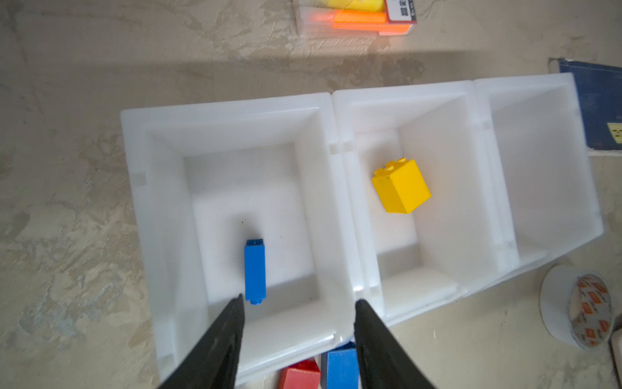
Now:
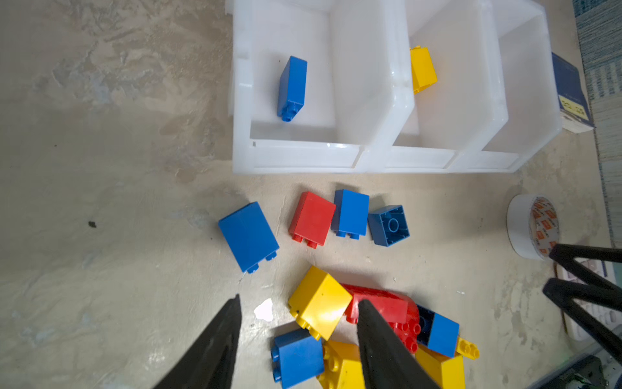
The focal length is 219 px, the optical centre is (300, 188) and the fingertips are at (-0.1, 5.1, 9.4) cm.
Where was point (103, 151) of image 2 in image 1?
[77, 385]
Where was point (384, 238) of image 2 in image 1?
out of view
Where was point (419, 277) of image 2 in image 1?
out of view
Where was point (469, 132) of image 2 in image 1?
[474, 270]
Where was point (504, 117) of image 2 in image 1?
[515, 264]
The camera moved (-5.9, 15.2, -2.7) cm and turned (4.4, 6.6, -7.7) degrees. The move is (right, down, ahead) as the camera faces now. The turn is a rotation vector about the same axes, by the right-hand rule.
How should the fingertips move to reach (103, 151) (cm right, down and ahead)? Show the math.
Same point in image 1: (77, 385)
Lens distortion: small
With the camera's turn undone = (77, 385) rotated by (-4.4, -6.6, 7.7) degrees = (-37, 411)
Shift in y = 411 - 151 = 260 px
Pixels from centre = 411 - 188 = 223 px
Depth = (focal length * move down - pixels from centre * move ahead) / shift = (219 * 15.2 - 223 * (-2.7)) / 260 = (3328.8 - (-602.1)) / 260 = 3930.9 / 260 = 15.1 cm
Right of the camera ≈ -13.7 cm
Down from the camera ≈ -2.4 cm
Offset = (right, down, depth) - fingertips = (-13.7, -2.4, 15.1) - (-0.1, 5.1, 9.4) = (-13.6, -7.5, 5.7) cm
Would closing now pinch that exact spot? no
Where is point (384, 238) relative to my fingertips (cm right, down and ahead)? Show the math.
Same point in image 1: out of view, so can't triangulate
Depth by eye ≈ 21.7 cm
Right of the camera ≈ 8.3 cm
Down from the camera ≈ 4.7 cm
Offset = (right, down, depth) - fingertips = (8.3, 4.7, 21.7) - (-0.1, 5.1, 9.4) = (8.4, -0.4, 12.3) cm
Would closing now pinch that exact spot? no
